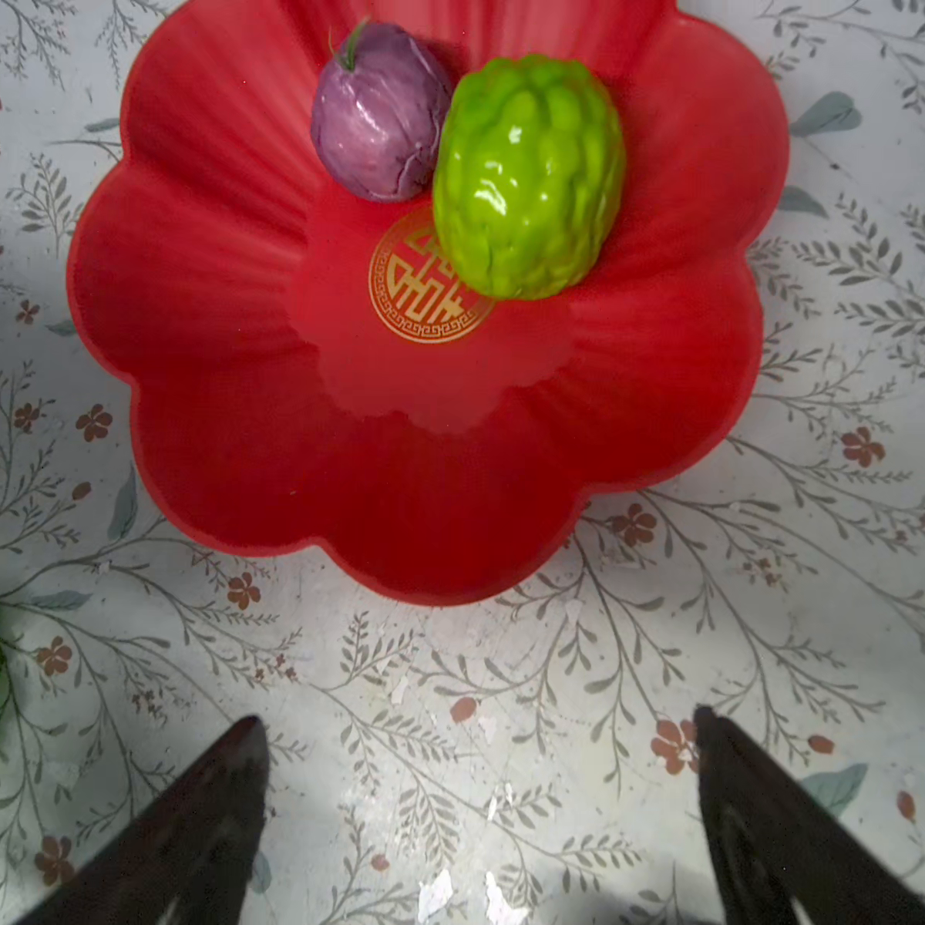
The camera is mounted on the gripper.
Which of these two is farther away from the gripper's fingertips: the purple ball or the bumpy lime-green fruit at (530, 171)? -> The purple ball.
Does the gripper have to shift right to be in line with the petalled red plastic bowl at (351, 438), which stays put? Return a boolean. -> False
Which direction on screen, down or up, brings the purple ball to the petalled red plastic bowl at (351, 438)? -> Down.
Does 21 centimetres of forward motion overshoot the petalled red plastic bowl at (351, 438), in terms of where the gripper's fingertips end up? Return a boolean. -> True
